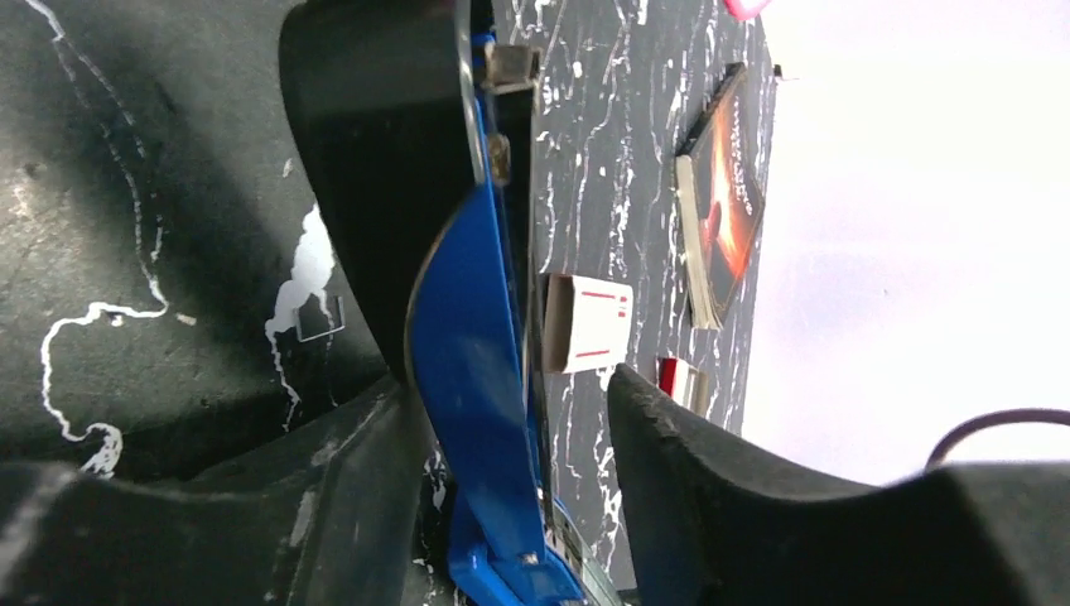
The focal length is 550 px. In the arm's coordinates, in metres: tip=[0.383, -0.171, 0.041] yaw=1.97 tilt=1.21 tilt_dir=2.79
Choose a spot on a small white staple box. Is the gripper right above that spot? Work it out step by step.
Small white staple box: at (588, 303)
Spot straight below the gripper: (439, 362)
Gap right in the picture ≈ 0.081 m
Gap up in the picture ≈ 0.010 m
Picture right, in the arm's axes = (cos(yaw), sin(yaw)) = (cos(1.97), sin(1.97)) = (-0.389, 0.921)
Picture up, in the arm's axes = (-sin(yaw), cos(yaw)) = (-0.921, -0.389)
Move = gap right × picture right + gap up × picture up = 0.081 × (-0.389, 0.921) + 0.010 × (-0.921, -0.389) = (-0.041, 0.071) m
Goal = tip + move = (0.383, -0.171) + (-0.041, 0.071) = (0.342, -0.100) m
Length of the move = √((-0.041)² + 0.071²) = 0.082 m
Lined up (within 0.02 m)? 0.082 ≥ 0.02, so no
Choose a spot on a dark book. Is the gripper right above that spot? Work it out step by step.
Dark book: at (718, 192)
Spot straight below the gripper: (439, 362)
Gap right in the picture ≈ 0.332 m
Gap up in the picture ≈ 0.075 m
Picture right, in the arm's axes = (cos(yaw), sin(yaw)) = (cos(1.97), sin(1.97)) = (-0.389, 0.921)
Picture up, in the arm's axes = (-sin(yaw), cos(yaw)) = (-0.921, -0.389)
Move = gap right × picture right + gap up × picture up = 0.332 × (-0.389, 0.921) + 0.075 × (-0.921, -0.389) = (-0.198, 0.277) m
Goal = tip + move = (0.383, -0.171) + (-0.198, 0.277) = (0.185, 0.106) m
Length of the move = √((-0.198)² + 0.277²) = 0.340 m
Lined up (within 0.02 m)? 0.340 ≥ 0.02, so no
